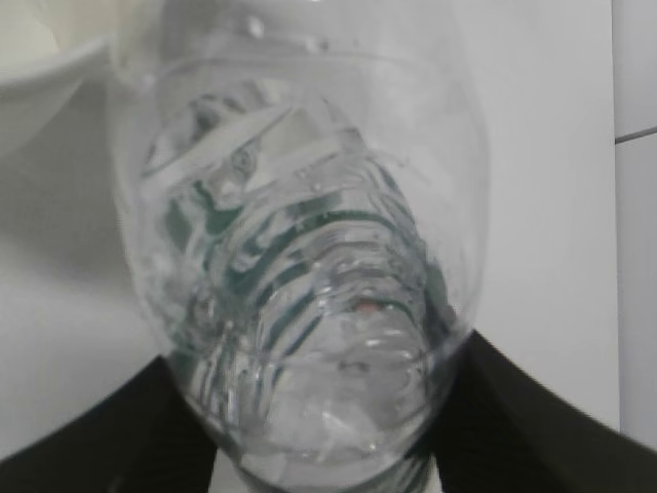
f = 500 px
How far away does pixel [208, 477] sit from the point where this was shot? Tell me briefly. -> Maybe 0.101 m.
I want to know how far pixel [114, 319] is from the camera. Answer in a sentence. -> It's 0.169 m away.
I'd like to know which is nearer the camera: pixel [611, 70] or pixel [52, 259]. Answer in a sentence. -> Pixel [52, 259] is the nearer one.
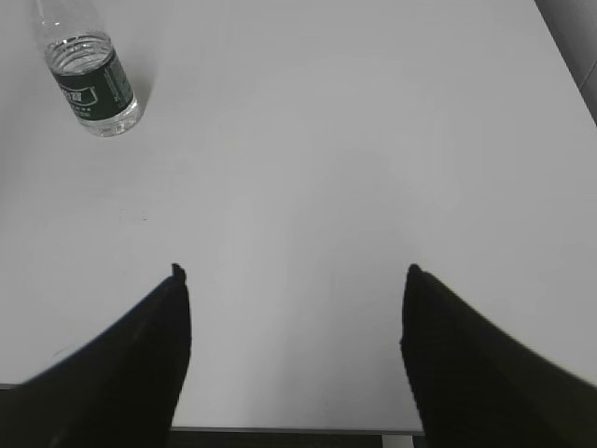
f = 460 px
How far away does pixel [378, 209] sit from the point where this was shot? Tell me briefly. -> Maybe 0.402 m.
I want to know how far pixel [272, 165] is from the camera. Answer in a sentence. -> It's 0.434 m away.
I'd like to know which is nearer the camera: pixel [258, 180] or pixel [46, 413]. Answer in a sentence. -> Pixel [46, 413] is the nearer one.
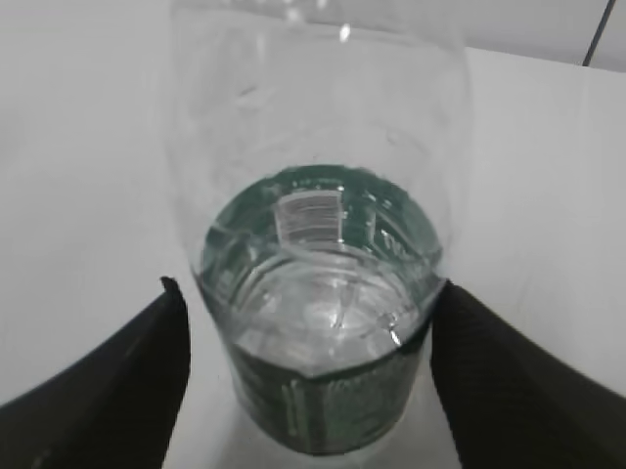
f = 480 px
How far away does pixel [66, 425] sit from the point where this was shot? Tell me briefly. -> Maybe 0.067 m.
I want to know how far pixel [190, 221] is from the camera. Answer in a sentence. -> It's 0.235 m away.
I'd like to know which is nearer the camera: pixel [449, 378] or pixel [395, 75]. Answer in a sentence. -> Pixel [449, 378] is the nearer one.
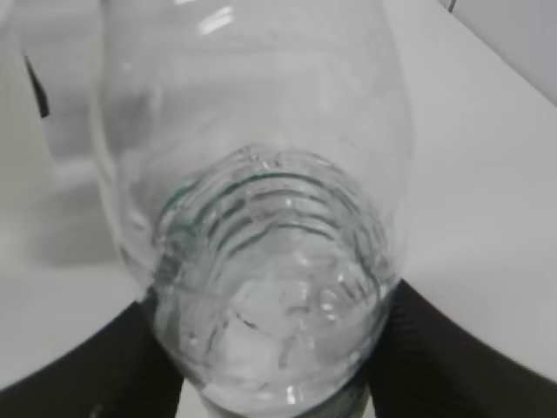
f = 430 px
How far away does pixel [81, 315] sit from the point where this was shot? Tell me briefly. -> Maybe 0.214 m.
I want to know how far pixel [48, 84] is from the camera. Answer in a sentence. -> It's 0.320 m away.
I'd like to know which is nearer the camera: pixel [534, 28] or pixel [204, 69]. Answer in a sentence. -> Pixel [204, 69] is the nearer one.
